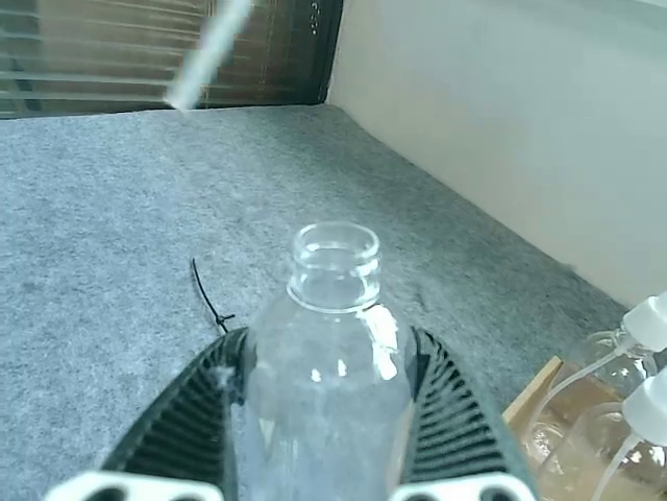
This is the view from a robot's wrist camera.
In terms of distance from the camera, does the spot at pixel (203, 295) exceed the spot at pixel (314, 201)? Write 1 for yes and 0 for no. 0
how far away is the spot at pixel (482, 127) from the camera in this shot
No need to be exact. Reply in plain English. Seen from the camera, the spot at pixel (482, 127) lies at a depth of 54 centimeters.
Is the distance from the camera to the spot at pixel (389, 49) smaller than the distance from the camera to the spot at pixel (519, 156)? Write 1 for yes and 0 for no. 0
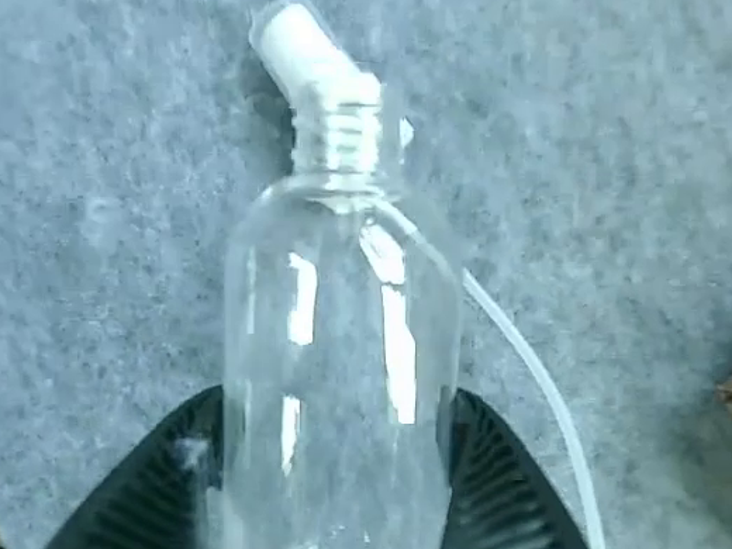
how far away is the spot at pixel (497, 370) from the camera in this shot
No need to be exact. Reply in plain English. Seen from the camera, the spot at pixel (497, 370) lies at a depth of 16 centimeters.
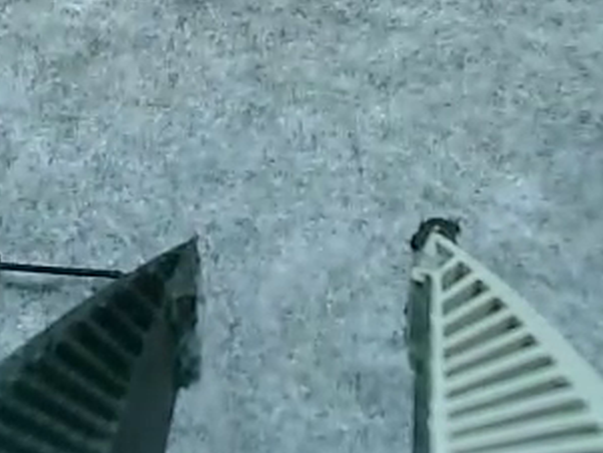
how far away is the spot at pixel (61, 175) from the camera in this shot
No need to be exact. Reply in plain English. Seen from the camera, the spot at pixel (61, 175) lies at a depth of 18 centimeters.
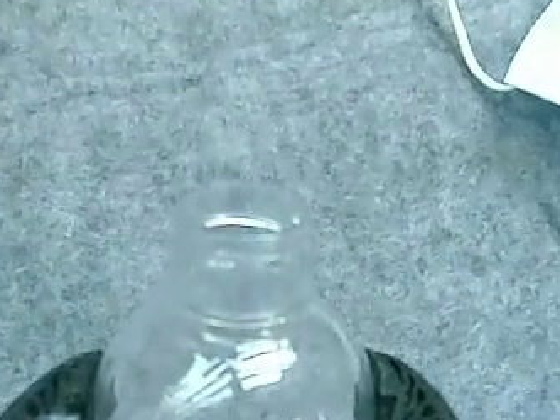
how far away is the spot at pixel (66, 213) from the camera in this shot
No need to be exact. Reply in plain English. Seen from the camera, the spot at pixel (66, 213) lies at a depth of 19 centimeters.
